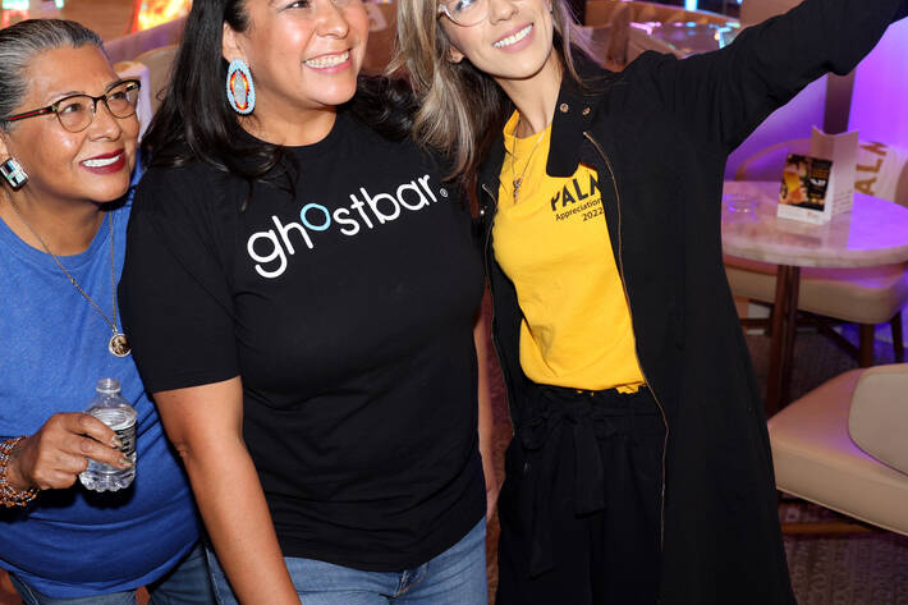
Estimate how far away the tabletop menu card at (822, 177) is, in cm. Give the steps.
Opposite edges: (817, 129), (817, 224)
Physical size: about 29.0 cm
Size in the image = 224 - 129 = 95 px
Focal length: about 1170 px
Distance from the camera = focal length * physical size / size in the image = 1170 * 29.0 / 95 = 357.2 cm
